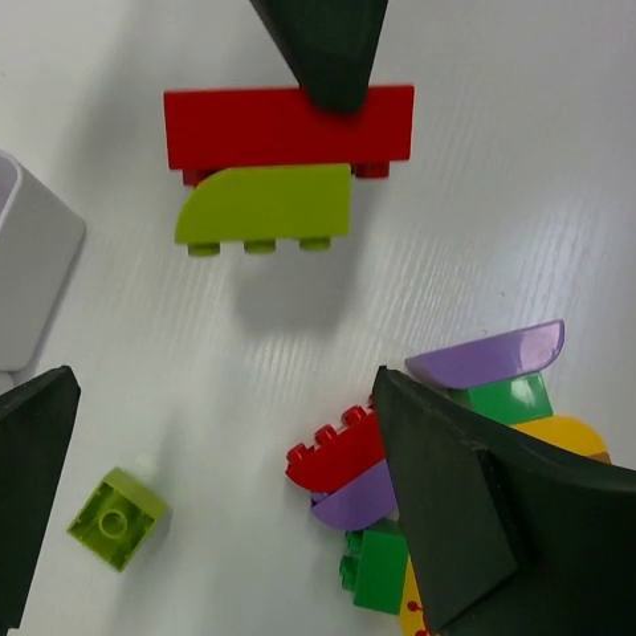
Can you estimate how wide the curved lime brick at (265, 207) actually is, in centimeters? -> About 2.4 cm across.
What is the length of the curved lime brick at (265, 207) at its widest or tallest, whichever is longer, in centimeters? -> Maybe 4.6 cm.
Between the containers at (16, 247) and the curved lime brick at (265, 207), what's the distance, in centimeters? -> I get 13.8 cm.
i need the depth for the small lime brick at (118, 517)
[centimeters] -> Somewhere near 24.3 cm.
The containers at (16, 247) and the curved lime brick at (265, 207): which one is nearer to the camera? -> That would be the curved lime brick.
